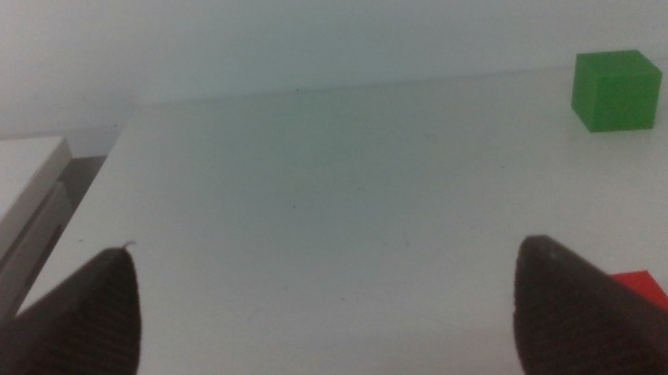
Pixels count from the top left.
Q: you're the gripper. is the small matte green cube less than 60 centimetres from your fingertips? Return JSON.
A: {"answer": true}
